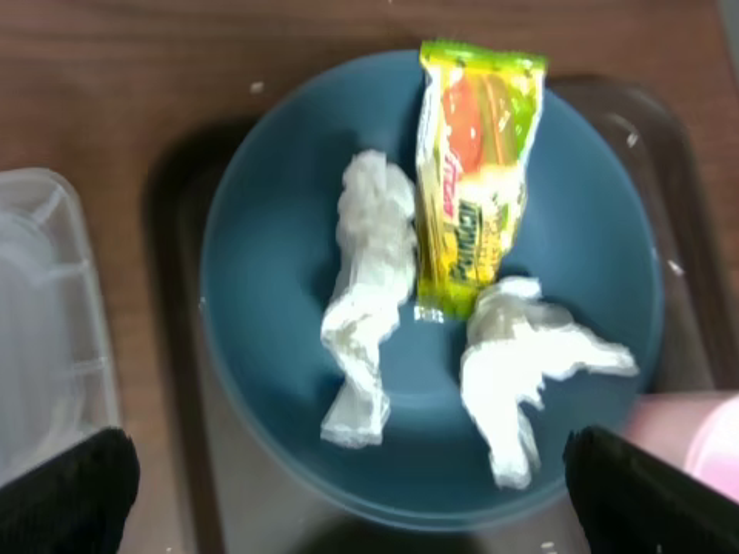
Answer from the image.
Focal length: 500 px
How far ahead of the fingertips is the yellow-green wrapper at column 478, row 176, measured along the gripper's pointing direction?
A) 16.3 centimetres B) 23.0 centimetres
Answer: A) 16.3 centimetres
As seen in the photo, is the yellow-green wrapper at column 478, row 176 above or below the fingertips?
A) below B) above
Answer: B) above
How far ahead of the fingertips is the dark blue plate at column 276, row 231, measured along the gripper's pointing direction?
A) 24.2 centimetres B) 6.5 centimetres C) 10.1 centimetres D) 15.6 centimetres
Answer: D) 15.6 centimetres
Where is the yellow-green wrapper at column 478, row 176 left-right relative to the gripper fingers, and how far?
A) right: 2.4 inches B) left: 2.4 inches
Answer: A) right: 2.4 inches
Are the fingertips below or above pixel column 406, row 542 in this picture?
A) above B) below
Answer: A) above
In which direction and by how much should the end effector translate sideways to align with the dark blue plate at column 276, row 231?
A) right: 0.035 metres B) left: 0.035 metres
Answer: B) left: 0.035 metres
